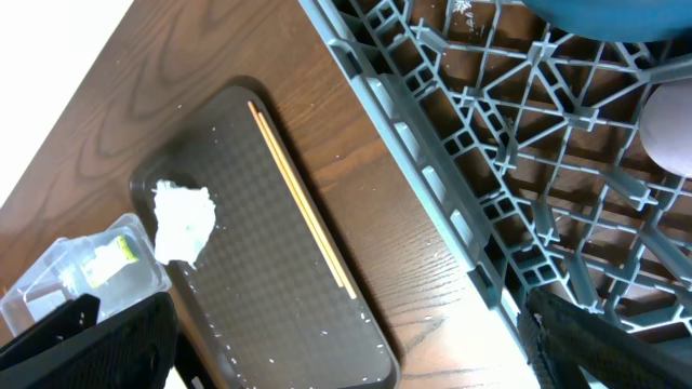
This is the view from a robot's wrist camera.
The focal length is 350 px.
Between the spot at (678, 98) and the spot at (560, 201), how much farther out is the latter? 8.0 centimetres.
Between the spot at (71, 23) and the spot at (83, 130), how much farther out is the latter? 13.3 centimetres.
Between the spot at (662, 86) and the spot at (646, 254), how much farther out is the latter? 4.3 centimetres.
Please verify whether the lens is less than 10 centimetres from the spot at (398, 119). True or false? False.
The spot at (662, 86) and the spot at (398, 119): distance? 17.4 centimetres.
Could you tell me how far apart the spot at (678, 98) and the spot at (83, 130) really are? 72.6 centimetres.
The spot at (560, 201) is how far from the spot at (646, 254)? 7.2 centimetres.
